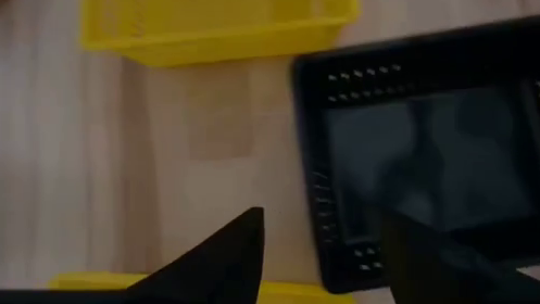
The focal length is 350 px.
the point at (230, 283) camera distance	6.7 centimetres
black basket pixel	(468, 163)
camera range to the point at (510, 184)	21.1 centimetres
